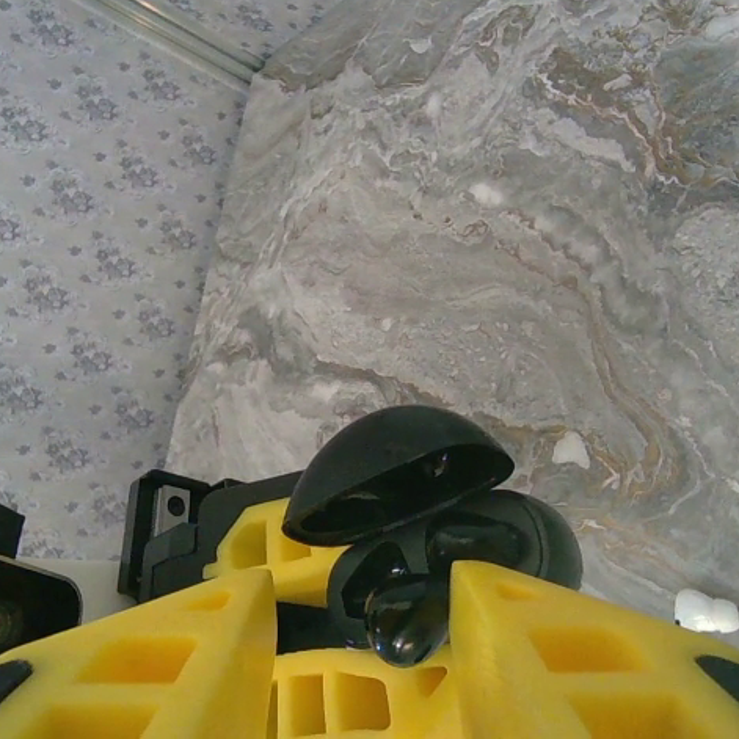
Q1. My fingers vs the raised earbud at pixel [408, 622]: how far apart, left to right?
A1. 0.8 centimetres right

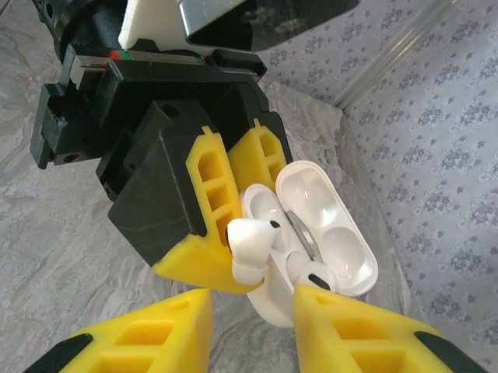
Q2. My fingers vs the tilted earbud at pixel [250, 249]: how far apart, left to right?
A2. 0.1 centimetres left

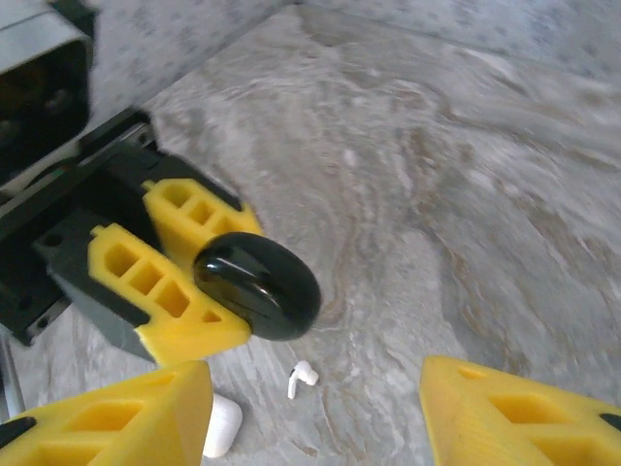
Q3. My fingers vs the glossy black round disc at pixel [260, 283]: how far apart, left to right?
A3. 1.8 centimetres left

